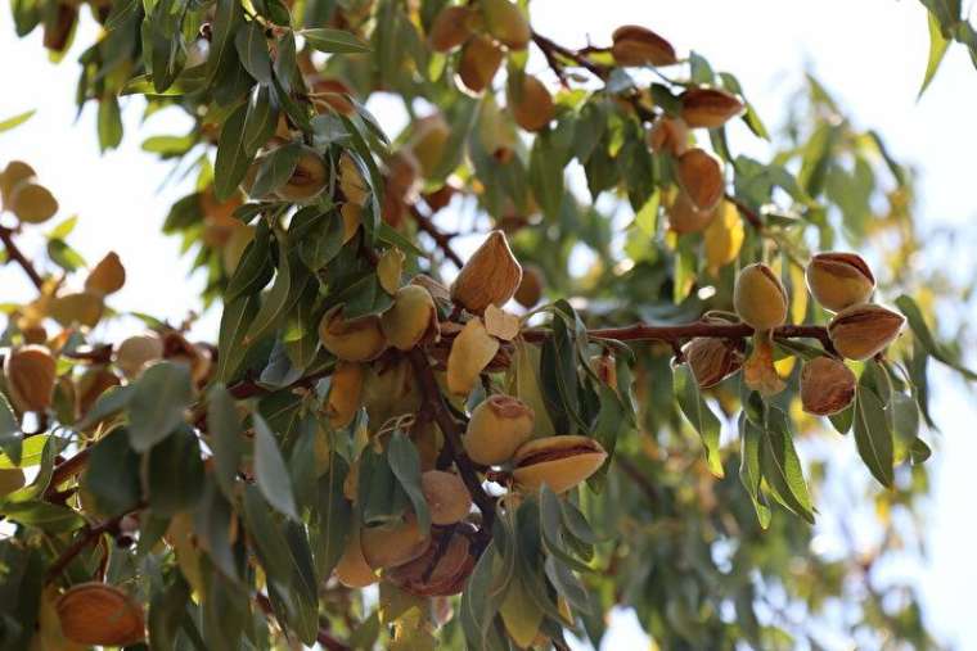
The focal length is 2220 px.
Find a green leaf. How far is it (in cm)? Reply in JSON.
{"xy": [224, 437], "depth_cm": 81.6}
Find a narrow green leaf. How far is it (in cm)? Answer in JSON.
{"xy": [698, 415], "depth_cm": 100.9}
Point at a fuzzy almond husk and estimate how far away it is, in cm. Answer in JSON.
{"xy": [557, 462], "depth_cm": 93.4}
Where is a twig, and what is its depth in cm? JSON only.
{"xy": [450, 434], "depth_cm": 97.1}
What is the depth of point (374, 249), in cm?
101.2
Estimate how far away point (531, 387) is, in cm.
98.9
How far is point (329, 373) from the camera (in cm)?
99.2
